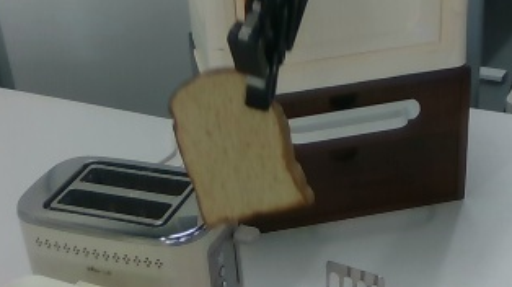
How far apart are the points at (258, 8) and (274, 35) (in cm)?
3.6
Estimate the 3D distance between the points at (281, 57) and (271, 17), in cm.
6.3
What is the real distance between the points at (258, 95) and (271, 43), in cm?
5.2
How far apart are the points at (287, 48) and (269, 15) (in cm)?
7.7
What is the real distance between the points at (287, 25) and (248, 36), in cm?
6.9
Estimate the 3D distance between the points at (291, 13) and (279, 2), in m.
0.026
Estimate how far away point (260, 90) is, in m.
0.883
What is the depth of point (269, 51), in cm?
85.7
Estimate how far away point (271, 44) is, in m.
0.853
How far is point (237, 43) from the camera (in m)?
0.816
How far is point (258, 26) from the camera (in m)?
0.837
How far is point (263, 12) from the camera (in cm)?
81.5
